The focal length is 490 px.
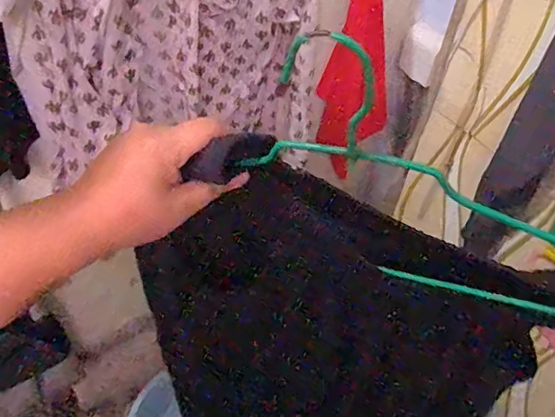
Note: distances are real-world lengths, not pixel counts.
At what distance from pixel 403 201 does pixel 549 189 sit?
1.216ft

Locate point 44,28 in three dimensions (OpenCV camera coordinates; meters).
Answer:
(-0.314, -0.243, 0.625)

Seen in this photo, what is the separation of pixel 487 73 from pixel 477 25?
90 mm

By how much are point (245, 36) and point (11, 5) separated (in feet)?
1.115

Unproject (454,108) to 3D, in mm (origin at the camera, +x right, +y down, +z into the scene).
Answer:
(367, -213, 1007)

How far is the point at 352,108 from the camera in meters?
1.061

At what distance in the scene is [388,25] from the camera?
98.0 cm

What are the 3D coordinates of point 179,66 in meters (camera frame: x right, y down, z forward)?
(-0.158, -0.229, 0.758)

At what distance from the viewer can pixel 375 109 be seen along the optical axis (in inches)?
41.97

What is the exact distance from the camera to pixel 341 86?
103.5 centimetres

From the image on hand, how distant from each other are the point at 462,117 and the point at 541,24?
0.816 ft

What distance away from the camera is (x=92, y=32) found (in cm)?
63.9

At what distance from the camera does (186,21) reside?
0.710 metres

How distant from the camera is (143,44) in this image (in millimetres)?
727

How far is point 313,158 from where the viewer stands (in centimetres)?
99.7

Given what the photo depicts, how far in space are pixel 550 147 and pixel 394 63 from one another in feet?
1.179

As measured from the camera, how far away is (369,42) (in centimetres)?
97.0

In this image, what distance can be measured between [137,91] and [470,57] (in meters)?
0.628
